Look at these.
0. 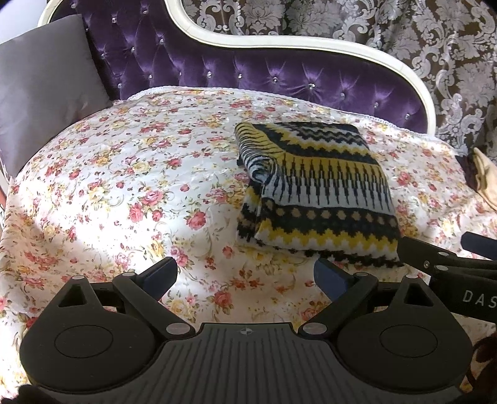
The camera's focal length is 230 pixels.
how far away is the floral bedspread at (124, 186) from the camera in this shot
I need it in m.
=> 0.269
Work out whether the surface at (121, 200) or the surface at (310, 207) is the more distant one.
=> surface at (121, 200)
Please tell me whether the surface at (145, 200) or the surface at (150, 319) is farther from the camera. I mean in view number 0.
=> surface at (145, 200)
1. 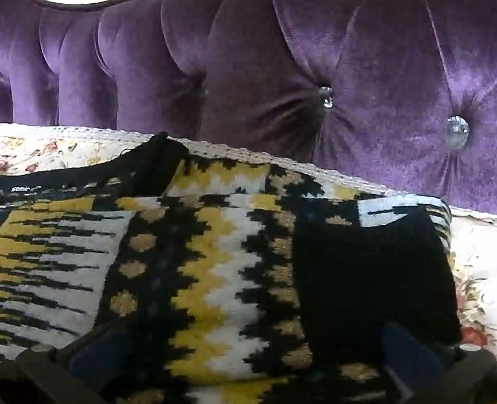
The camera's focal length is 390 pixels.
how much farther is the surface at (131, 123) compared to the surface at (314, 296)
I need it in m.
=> 0.184
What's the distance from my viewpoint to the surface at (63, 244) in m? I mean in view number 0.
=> 0.250
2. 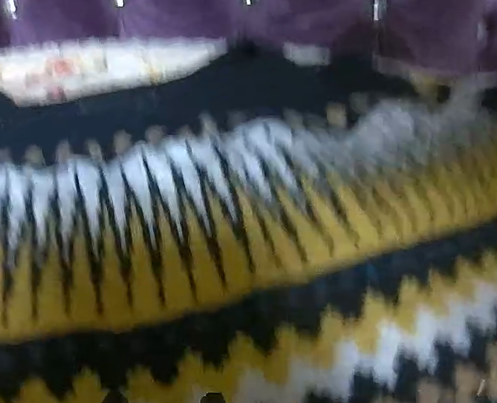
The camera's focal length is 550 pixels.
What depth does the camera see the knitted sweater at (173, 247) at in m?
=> 0.189
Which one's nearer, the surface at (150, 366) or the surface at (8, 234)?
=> surface at (150, 366)
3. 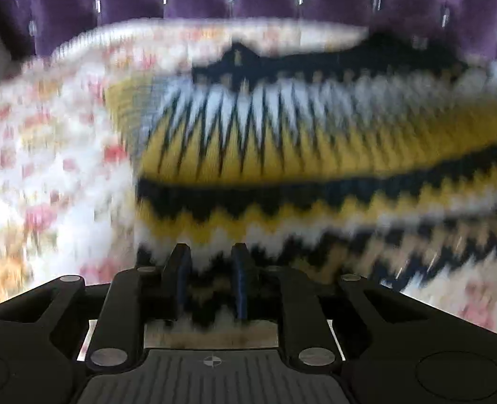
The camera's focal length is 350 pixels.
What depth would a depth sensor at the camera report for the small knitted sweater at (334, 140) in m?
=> 0.198
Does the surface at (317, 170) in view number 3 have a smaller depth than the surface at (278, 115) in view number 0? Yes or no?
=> yes
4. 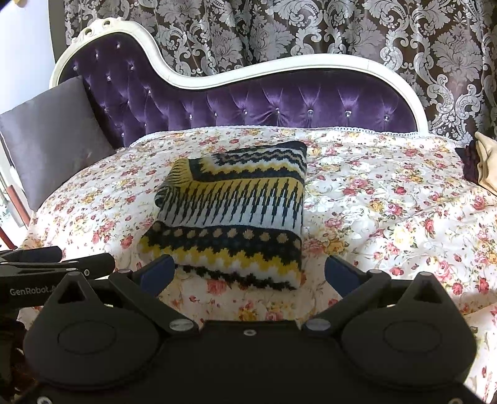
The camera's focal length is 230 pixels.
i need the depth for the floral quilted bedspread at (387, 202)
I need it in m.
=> 0.280
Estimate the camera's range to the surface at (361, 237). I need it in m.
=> 0.241
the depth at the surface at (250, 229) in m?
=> 0.218
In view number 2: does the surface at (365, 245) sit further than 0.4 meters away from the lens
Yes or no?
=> no
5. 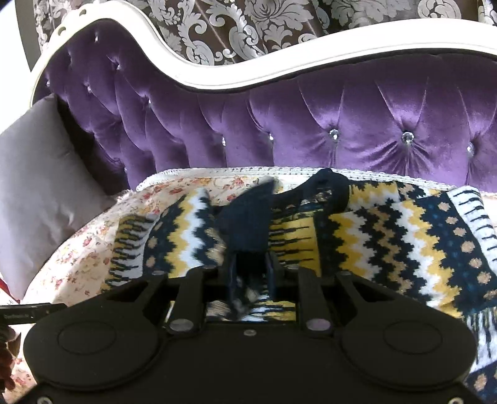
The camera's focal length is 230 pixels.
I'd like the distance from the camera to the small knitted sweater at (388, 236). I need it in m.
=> 0.167
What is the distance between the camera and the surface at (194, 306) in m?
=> 0.064
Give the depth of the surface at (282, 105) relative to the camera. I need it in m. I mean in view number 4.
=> 0.549
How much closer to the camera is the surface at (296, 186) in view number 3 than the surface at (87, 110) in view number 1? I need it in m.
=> 0.166
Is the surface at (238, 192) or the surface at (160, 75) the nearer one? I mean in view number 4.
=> surface at (238, 192)
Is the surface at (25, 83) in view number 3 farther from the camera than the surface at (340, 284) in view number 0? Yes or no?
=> yes
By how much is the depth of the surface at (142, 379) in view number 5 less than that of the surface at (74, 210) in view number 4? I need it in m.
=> 0.335
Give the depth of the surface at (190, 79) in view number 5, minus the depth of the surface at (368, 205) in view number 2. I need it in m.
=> 0.146
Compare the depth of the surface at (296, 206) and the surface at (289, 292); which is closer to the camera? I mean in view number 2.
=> surface at (289, 292)
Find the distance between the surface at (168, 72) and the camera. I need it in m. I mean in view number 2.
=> 0.343
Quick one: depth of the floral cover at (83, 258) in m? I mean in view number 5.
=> 0.298
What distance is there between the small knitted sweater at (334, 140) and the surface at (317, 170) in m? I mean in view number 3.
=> 0.027
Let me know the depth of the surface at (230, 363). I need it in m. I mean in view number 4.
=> 0.042
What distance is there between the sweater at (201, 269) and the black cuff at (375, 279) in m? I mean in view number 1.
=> 0.067
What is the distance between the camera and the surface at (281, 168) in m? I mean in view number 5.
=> 0.304
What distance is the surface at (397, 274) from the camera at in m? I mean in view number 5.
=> 0.141
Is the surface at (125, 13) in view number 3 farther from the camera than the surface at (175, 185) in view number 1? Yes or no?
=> yes
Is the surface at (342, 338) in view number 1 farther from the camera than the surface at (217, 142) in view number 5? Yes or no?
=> no
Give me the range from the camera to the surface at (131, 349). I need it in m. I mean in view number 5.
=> 0.042
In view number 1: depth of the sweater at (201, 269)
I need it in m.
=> 0.150
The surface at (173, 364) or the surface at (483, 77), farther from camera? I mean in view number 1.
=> surface at (483, 77)
